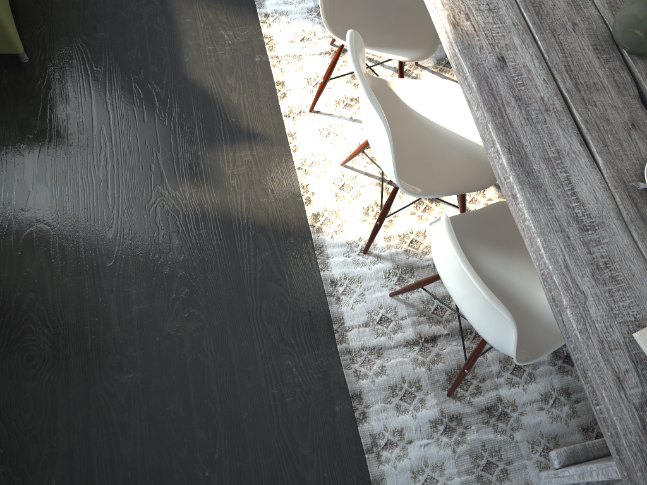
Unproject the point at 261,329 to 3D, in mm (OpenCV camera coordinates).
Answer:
(-210, 298, 1908)

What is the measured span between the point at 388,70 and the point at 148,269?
52.1 inches

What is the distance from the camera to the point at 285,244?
2.05 metres

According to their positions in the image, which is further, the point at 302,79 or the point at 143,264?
the point at 302,79

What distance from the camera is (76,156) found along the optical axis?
84.4 inches

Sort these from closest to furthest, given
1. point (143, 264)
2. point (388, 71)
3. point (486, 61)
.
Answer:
point (486, 61)
point (143, 264)
point (388, 71)

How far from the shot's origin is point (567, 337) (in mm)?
1193

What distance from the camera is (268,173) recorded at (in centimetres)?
218

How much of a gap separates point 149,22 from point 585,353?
86.9 inches

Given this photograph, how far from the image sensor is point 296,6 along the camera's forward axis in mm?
2564

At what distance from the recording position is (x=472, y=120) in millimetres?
1843

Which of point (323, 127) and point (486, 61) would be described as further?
point (323, 127)

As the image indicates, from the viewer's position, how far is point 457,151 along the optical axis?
179cm

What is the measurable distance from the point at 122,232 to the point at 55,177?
0.35 metres

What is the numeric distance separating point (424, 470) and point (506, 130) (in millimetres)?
1065

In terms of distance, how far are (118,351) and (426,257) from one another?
1.12 metres

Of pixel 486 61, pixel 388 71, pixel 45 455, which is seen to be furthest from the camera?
pixel 388 71

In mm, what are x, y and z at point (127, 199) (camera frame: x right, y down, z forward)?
(-727, -158, 2082)

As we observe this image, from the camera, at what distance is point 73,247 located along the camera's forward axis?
198cm

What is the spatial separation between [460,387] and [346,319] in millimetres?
439

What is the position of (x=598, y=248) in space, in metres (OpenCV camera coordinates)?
(0.61, 0.01, 1.24)

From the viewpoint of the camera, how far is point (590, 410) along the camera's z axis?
187 cm

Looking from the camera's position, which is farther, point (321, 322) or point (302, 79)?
point (302, 79)
